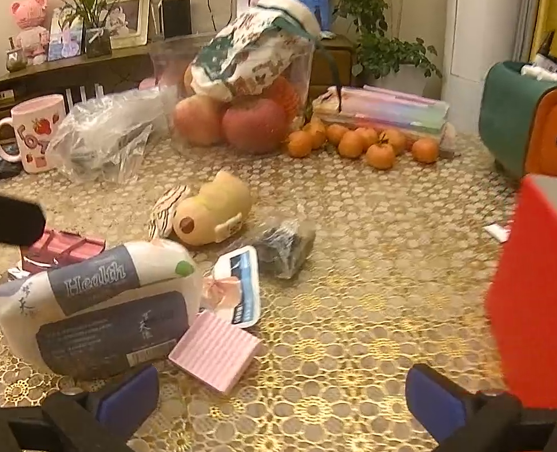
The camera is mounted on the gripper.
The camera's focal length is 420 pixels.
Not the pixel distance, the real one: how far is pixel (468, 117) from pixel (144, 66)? 1389 millimetres
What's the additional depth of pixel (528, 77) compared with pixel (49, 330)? 198 millimetres
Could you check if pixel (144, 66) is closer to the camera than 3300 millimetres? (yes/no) Yes
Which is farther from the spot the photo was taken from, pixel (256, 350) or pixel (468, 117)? Pixel (468, 117)
